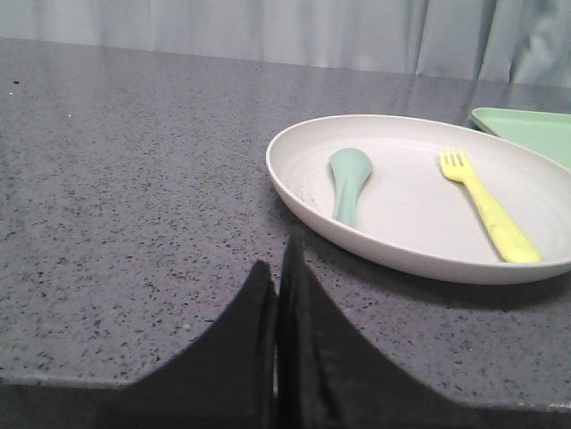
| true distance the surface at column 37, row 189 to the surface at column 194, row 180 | 4 inches |
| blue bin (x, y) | blue bin not found |
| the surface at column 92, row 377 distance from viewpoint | 7 inches |
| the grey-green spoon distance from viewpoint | 13 inches |
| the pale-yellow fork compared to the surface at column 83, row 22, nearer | the pale-yellow fork |
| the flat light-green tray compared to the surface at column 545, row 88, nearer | the flat light-green tray |
